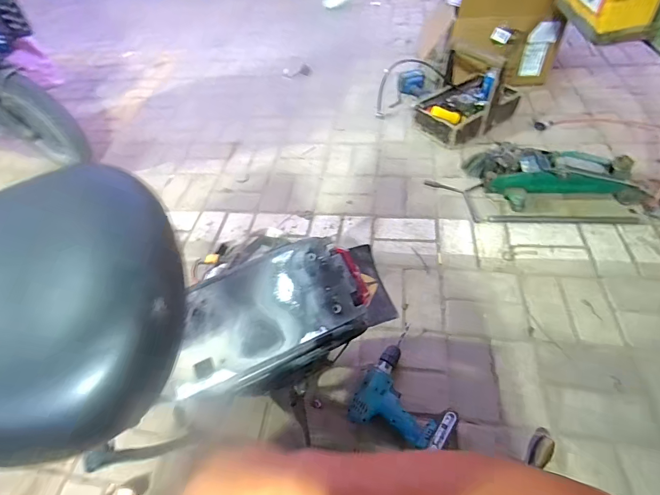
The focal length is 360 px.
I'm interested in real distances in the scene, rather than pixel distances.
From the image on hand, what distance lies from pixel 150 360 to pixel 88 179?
14.5 centimetres

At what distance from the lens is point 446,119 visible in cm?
131.9

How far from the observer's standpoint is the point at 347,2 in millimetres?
2329

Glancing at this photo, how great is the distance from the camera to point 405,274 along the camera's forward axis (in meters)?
1.029

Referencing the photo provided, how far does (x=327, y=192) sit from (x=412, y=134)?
1.388 feet

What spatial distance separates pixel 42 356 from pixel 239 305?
289 mm

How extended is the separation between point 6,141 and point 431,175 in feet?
5.331

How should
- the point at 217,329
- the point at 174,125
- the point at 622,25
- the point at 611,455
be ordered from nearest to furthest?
1. the point at 217,329
2. the point at 611,455
3. the point at 622,25
4. the point at 174,125

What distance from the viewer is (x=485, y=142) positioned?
1311 millimetres

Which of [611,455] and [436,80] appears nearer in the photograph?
[611,455]

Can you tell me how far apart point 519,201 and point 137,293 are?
1105 mm

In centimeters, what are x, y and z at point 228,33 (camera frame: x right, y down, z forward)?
(-64.1, -134.7, 228.6)

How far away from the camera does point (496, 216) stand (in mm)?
1117

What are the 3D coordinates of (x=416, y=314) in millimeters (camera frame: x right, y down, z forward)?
(222, 172, 926)

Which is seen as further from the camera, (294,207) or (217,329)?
(294,207)

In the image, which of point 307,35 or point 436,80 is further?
point 307,35

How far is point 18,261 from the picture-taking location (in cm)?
22.9

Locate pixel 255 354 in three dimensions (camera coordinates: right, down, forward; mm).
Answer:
(-97, 139, 471)

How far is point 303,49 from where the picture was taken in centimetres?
203.9

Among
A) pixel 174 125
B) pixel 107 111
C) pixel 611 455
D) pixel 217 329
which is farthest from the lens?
pixel 107 111

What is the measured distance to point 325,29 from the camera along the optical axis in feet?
7.116

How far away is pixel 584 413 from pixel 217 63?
2166mm

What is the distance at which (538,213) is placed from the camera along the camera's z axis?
1.125 meters
